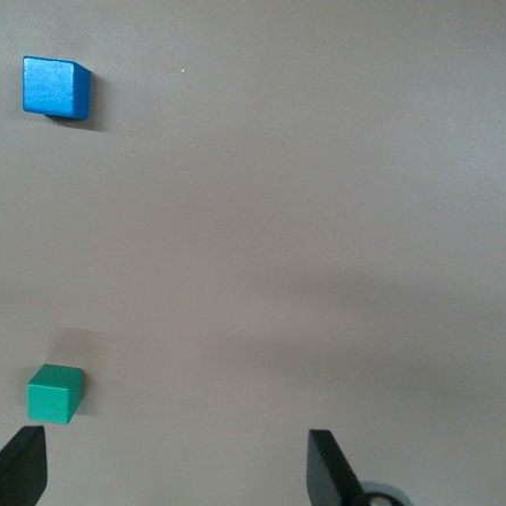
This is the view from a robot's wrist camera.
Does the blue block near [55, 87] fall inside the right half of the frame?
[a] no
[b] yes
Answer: a
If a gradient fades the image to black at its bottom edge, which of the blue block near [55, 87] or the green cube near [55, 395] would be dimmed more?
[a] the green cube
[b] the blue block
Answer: a
